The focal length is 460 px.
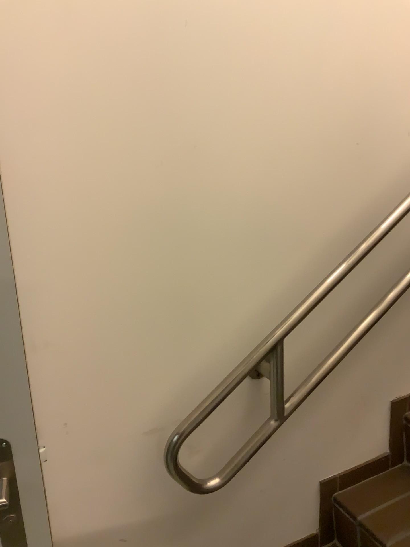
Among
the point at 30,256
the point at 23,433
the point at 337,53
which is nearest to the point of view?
the point at 23,433

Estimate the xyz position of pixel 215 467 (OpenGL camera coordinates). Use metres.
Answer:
(0.03, -0.51, -1.16)

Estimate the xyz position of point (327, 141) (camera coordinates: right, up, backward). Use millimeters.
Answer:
(301, 310, -1122)

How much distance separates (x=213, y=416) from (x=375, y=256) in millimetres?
621

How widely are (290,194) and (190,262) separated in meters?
0.30

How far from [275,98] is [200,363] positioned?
25.1 inches

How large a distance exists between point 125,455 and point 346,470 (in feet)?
2.36

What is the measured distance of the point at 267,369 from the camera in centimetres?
111

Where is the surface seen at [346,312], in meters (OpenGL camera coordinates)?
(0.39, -0.12, -1.26)

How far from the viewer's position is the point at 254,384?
1.17m

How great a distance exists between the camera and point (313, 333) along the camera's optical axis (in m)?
1.23

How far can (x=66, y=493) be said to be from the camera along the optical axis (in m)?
1.00

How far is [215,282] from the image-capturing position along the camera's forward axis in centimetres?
106

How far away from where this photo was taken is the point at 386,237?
1263mm

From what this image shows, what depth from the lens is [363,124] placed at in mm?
1161

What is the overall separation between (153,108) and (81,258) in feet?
1.09

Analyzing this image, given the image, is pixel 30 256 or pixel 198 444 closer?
pixel 30 256

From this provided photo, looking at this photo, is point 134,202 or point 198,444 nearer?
point 134,202

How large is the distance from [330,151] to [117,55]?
1.84ft

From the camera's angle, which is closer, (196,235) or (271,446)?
(196,235)

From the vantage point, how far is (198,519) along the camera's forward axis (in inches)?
46.1

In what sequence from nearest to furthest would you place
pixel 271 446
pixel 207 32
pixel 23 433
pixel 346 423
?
pixel 23 433 < pixel 207 32 < pixel 271 446 < pixel 346 423

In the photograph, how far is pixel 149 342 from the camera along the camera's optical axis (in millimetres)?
1018
